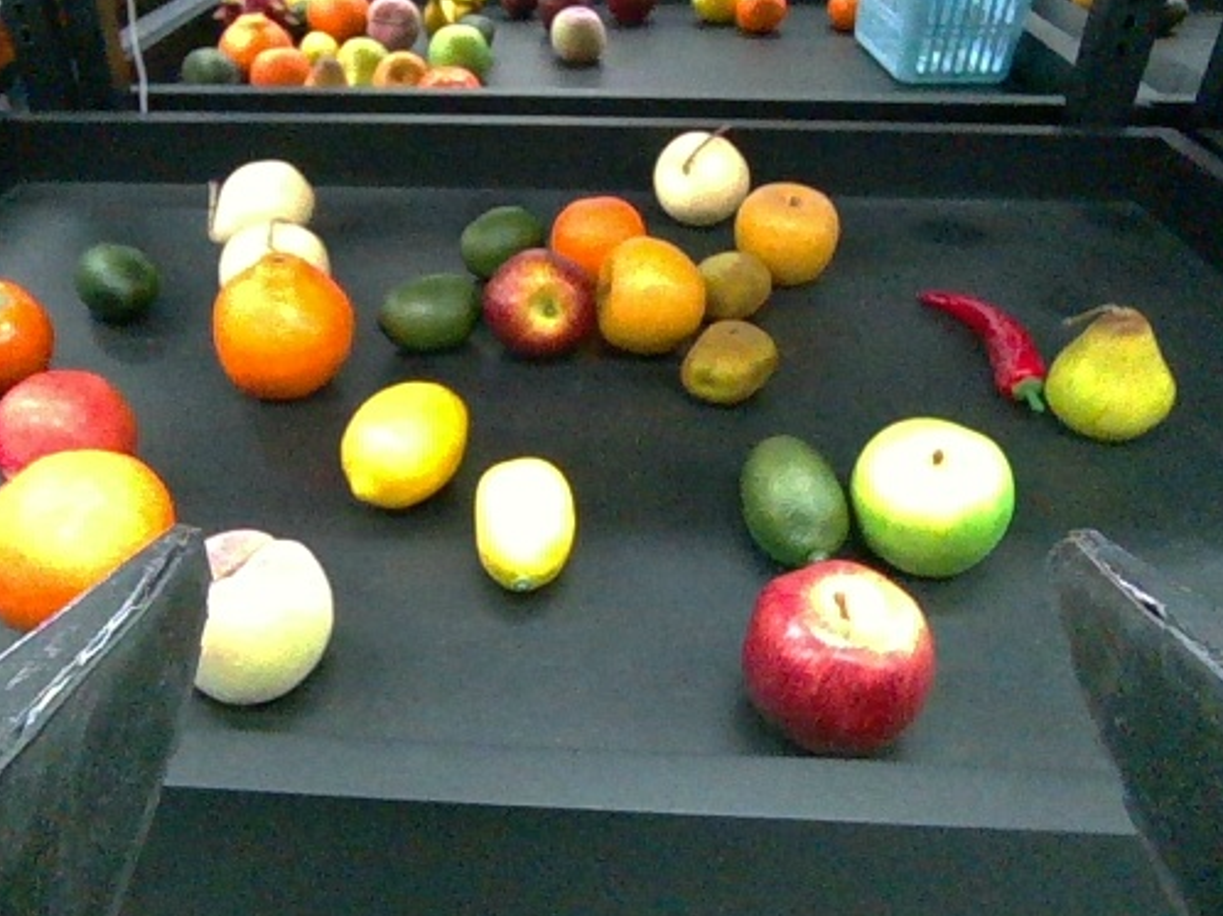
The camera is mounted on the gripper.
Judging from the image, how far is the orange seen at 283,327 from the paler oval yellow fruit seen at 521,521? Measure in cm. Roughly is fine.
around 24 cm
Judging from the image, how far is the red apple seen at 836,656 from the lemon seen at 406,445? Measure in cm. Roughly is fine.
around 27 cm
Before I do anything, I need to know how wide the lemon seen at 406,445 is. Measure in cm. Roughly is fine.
around 8 cm
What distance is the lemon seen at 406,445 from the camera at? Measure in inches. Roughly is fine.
around 23 in
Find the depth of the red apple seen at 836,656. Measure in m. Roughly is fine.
around 0.42 m
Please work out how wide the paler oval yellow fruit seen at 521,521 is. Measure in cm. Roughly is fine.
around 6 cm
